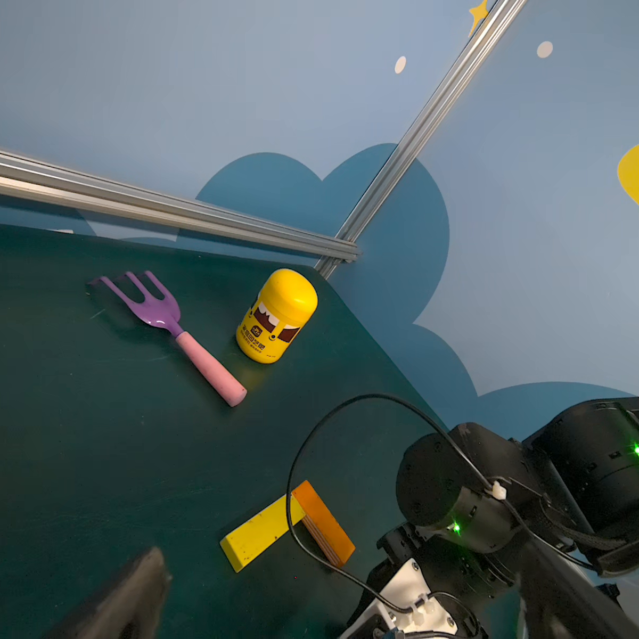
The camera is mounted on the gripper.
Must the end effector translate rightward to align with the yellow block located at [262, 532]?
no
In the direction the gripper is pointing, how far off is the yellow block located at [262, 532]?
152 mm
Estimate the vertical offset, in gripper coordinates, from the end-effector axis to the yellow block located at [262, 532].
200 mm down
